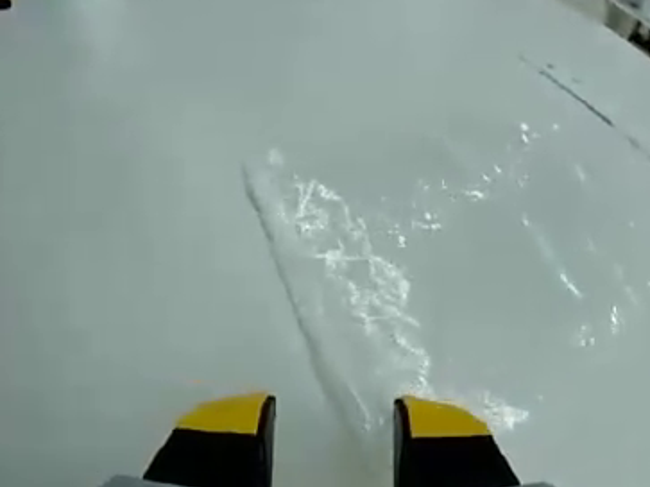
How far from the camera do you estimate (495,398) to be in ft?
0.442

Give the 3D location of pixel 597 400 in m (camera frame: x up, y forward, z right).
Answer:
(-0.078, 0.133, 0.127)

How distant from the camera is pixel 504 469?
0.067m

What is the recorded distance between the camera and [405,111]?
239mm

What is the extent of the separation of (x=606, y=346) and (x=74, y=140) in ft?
1.083

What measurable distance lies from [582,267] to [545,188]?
6.0 centimetres

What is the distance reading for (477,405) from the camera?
0.133 meters

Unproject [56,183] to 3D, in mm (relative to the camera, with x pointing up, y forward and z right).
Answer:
(31, 174, -154)

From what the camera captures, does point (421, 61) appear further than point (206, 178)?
Yes

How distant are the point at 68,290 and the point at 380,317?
0.455 feet

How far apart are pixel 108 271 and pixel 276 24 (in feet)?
0.904

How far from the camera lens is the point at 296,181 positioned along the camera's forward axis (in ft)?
0.629

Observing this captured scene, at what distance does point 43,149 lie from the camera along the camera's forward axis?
0.188m

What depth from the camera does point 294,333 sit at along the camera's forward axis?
145 millimetres

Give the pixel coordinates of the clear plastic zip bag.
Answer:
[446,249]

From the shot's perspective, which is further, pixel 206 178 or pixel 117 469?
pixel 206 178

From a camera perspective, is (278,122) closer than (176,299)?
No

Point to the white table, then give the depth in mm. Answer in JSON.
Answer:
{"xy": [79, 205], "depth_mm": 168}

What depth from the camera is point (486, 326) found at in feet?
0.505
